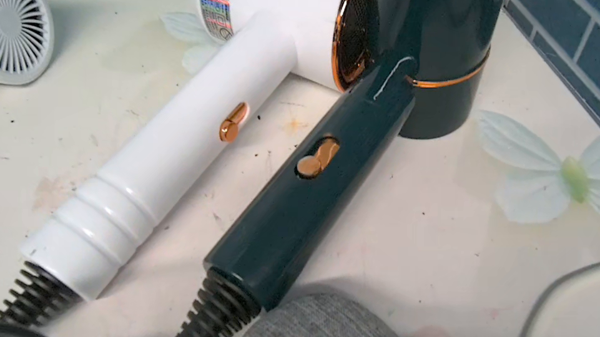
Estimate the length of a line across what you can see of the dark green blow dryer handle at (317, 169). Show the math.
Real span ≈ 2.9 cm
Endpoints: (293, 151), (352, 195)
Span in the image = √((352 - 293)² + (195 - 151)²) = 74 px
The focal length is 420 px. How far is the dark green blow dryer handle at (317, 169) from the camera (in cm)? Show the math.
Distance from the camera = focal length · real span / span in the image = 420 · 2.9 / 74 = 16.5 cm
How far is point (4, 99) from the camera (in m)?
0.263
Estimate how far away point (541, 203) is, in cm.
21.6
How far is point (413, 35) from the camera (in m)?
0.192
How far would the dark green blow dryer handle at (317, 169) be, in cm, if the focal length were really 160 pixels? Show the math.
Distance from the camera = focal length · real span / span in the image = 160 · 2.9 / 74 = 6.3 cm
